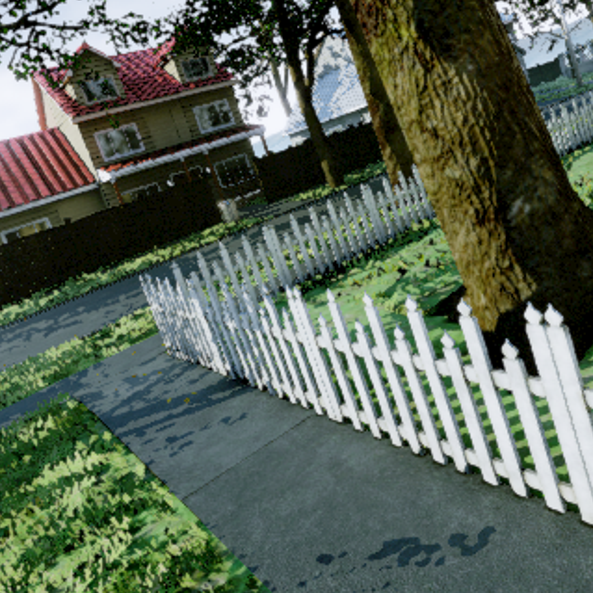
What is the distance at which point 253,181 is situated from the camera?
3194cm

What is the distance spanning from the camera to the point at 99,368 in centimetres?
944

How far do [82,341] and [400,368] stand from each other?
795 cm

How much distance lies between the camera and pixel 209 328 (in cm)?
667

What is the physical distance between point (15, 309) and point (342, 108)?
87.0 feet

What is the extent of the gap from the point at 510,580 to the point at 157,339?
779 centimetres

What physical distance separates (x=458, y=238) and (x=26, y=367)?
9.11 metres

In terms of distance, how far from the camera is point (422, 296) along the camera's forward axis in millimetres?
6837

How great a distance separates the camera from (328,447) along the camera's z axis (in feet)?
14.9

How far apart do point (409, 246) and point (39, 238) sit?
17.4 metres

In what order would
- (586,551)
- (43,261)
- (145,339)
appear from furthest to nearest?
1. (43,261)
2. (145,339)
3. (586,551)

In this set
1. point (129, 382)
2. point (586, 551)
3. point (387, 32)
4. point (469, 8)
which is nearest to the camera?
point (586, 551)

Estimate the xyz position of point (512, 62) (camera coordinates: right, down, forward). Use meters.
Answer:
(1.69, -1.83, 4.29)

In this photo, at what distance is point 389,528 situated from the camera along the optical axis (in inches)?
136

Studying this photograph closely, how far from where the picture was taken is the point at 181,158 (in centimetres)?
2812

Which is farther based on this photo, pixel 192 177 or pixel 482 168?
pixel 192 177

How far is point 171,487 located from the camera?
4870 millimetres

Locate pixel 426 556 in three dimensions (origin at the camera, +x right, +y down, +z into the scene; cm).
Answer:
(67, 128, 315)

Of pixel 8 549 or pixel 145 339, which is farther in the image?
pixel 145 339

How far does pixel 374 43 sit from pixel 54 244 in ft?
68.1

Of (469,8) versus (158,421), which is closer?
(469,8)

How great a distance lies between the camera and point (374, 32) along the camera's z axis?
4482 mm

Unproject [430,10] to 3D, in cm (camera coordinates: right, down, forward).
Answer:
(100, -215, 412)
